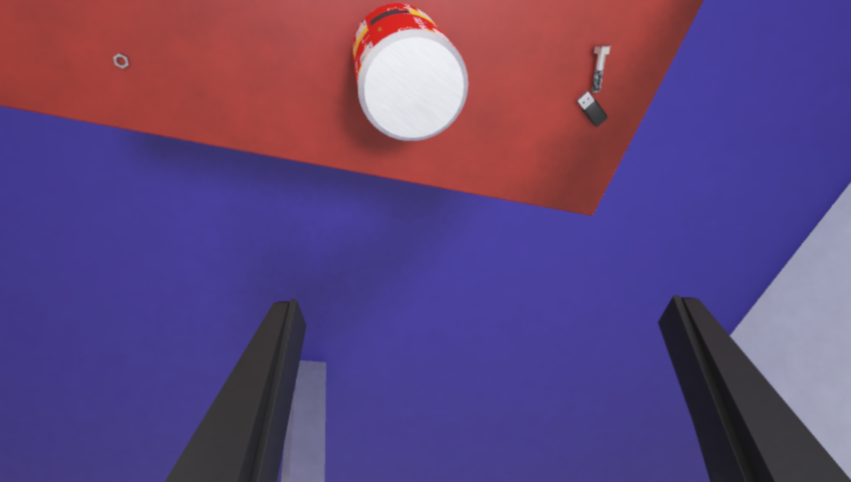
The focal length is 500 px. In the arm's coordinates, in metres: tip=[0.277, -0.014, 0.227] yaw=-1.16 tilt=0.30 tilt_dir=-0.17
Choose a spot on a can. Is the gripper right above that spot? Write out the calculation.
Can: at (407, 73)
Spot straight below the gripper: (386, 51)
Gap right in the image ≈ 0.013 m
Gap up in the image ≈ -0.015 m
Image right, in the arm's axes = (cos(yaw), sin(yaw)) = (cos(-1.16), sin(-1.16)) = (0.399, -0.917)
Image up, in the arm's axes = (-sin(yaw), cos(yaw)) = (0.917, 0.399)
Move = gap right × image right + gap up × image up = 0.013 × (0.399, -0.917) + (-0.015) × (0.917, 0.399) = (-0.009, -0.018) m
Target = tip + move = (0.277, -0.014) + (-0.009, -0.018) = (0.268, -0.032) m
Length of the move = √((-0.009)² + (-0.018)²) = 0.02012 m
Lined up (within 0.02 m)? 0.02012 ≥ 0.02, so no
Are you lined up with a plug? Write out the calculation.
Plug: at (592, 108)
Spot straight below the gripper: (386, 51)
Gap right in the image ≈ 0.196 m
Gap up in the image ≈ -0.088 m
Image right, in the arm's axes = (cos(yaw), sin(yaw)) = (cos(-1.16), sin(-1.16)) = (0.399, -0.917)
Image up, in the arm's axes = (-sin(yaw), cos(yaw)) = (0.917, 0.399)
Move = gap right × image right + gap up × image up = 0.196 × (0.399, -0.917) + (-0.088) × (0.917, 0.399) = (-0.002, -0.215) m
Target = tip + move = (0.277, -0.014) + (-0.002, -0.215) = (0.275, -0.229) m
Length of the move = √((-0.002)² + (-0.215)²) = 0.215 m
Lined up (within 0.02 m)? 0.215 ≥ 0.02, so no
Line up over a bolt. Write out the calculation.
Bolt: at (599, 65)
Spot straight below the gripper: (386, 51)
Gap right in the image ≈ 0.196 m
Gap up in the image ≈ -0.047 m
Image right, in the arm's axes = (cos(yaw), sin(yaw)) = (cos(-1.16), sin(-1.16)) = (0.399, -0.917)
Image up, in the arm's axes = (-sin(yaw), cos(yaw)) = (0.917, 0.399)
Move = gap right × image right + gap up × image up = 0.196 × (0.399, -0.917) + (-0.047) × (0.917, 0.399) = (0.035, -0.198) m
Target = tip + move = (0.277, -0.014) + (0.035, -0.198) = (0.312, -0.212) m
Length of the move = √(0.035² + (-0.198)²) = 0.201 m
Lined up before moving (within 0.02 m)? 0.201 ≥ 0.02, so no
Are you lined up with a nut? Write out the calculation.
Nut: at (117, 61)
Spot straight below the gripper: (386, 51)
Gap right in the image ≈ -0.201 m
Gap up in the image ≈ -0.019 m
Image right, in the arm's axes = (cos(yaw), sin(yaw)) = (cos(-1.16), sin(-1.16)) = (0.399, -0.917)
Image up, in the arm's axes = (-sin(yaw), cos(yaw)) = (0.917, 0.399)
Move = gap right × image right + gap up × image up = -0.201 × (0.399, -0.917) + (-0.019) × (0.917, 0.399) = (-0.098, 0.177) m
Target = tip + move = (0.277, -0.014) + (-0.098, 0.177) = (0.179, 0.163) m
Length of the move = √((-0.098)² + 0.177²) = 0.202 m
Lined up (within 0.02 m)? 0.202 ≥ 0.02, so no
